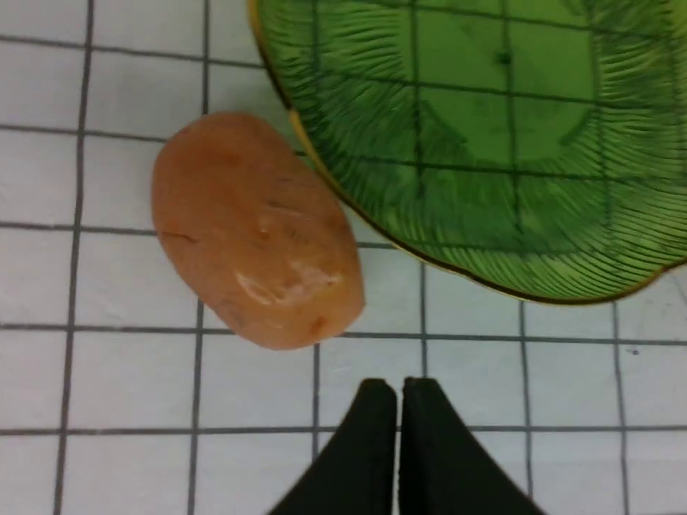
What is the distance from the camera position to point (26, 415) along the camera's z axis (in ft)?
0.820

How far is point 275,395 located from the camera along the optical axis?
0.267 metres

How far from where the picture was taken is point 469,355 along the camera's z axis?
285mm

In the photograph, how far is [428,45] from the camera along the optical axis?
1.014 feet

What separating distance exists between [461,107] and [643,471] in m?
0.190

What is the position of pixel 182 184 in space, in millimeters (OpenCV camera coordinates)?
(-56, -25, 230)

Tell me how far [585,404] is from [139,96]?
0.784ft

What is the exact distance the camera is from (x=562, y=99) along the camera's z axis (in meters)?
0.317

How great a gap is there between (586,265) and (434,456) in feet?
0.719

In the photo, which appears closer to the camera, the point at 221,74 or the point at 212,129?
the point at 212,129

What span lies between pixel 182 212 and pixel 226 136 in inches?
1.21

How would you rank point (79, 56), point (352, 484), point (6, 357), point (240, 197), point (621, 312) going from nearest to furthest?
1. point (352, 484)
2. point (240, 197)
3. point (6, 357)
4. point (79, 56)
5. point (621, 312)

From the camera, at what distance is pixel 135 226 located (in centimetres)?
26.9

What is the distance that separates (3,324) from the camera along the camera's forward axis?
254mm

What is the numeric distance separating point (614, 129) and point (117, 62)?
0.234 metres

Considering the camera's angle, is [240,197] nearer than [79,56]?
Yes

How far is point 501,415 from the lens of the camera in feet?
0.929

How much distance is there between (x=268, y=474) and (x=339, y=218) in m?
0.108

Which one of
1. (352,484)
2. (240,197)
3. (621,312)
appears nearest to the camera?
(352,484)

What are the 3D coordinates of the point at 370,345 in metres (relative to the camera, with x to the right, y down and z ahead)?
(0.012, 0.038, 0.278)

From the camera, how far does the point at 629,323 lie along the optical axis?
11.91 inches

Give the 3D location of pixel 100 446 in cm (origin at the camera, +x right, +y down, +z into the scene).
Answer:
(-9.2, 7.2, 25.2)

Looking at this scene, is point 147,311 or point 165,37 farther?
point 165,37
